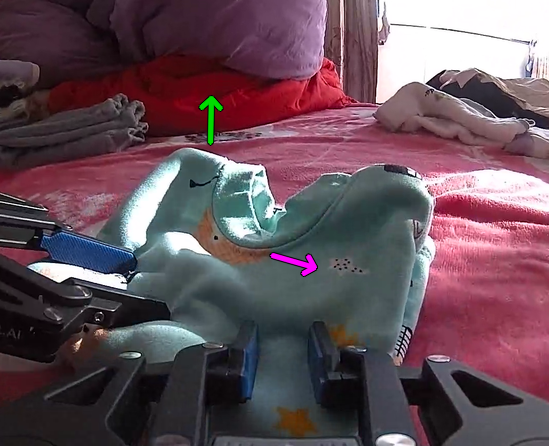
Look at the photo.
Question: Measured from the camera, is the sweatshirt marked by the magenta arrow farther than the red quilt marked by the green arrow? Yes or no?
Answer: no

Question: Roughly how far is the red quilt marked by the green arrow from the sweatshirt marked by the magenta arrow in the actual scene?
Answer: around 21.8 inches

